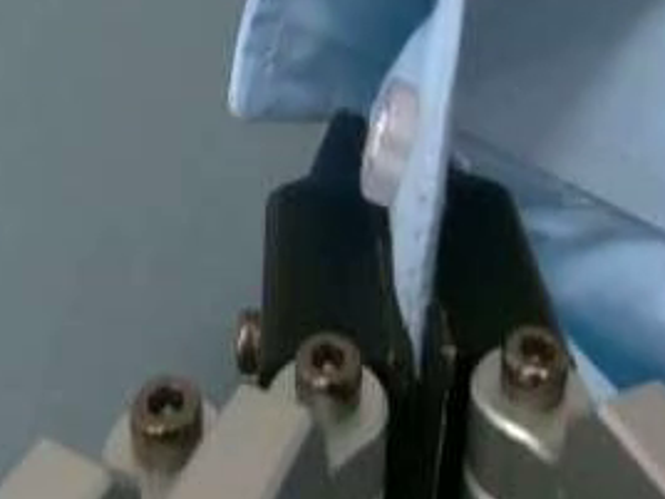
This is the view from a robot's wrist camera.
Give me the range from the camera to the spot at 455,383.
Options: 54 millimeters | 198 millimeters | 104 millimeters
104 millimeters

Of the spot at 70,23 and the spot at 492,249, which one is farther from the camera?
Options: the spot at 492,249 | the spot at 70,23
the spot at 70,23

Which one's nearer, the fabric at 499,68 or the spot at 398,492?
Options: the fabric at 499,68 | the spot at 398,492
the spot at 398,492

